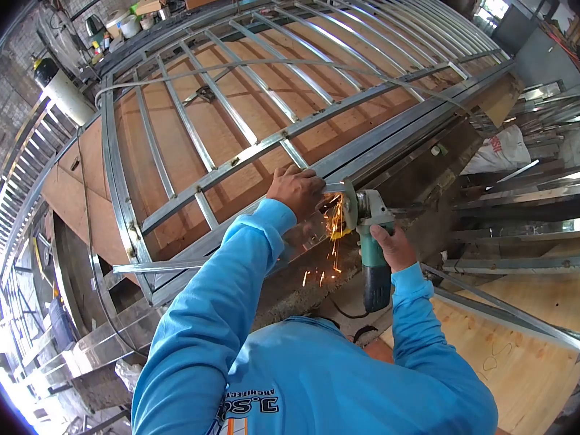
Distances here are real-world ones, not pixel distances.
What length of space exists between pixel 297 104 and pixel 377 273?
0.539 meters

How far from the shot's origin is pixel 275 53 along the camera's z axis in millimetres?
600

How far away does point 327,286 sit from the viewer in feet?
1.904

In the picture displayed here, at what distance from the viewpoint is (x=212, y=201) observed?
0.563m

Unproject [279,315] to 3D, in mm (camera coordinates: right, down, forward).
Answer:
(-31, 267, 569)

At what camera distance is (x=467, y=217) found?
124.7 cm

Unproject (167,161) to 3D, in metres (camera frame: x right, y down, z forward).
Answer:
(-0.374, -0.166, 0.593)

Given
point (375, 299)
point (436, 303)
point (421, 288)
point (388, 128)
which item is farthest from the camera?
point (436, 303)

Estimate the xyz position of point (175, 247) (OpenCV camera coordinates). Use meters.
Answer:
(-0.303, 0.081, 0.534)

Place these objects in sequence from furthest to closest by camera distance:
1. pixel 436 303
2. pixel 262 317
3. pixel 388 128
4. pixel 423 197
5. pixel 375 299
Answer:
pixel 436 303, pixel 423 197, pixel 262 317, pixel 388 128, pixel 375 299

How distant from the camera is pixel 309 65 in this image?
2.249ft

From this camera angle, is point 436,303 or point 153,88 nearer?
point 153,88

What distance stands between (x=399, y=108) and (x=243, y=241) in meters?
0.679

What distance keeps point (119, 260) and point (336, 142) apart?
29.57 inches

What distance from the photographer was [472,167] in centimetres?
124.0

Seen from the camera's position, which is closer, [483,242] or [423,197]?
[423,197]

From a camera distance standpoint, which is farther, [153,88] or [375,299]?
[153,88]

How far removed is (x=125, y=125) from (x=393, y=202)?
0.991m

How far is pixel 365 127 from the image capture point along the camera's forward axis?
622mm

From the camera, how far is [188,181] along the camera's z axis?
56.8 cm

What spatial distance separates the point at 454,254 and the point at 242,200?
1.422 meters

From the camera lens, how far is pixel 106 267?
52.8 cm

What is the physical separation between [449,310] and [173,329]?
133.1cm
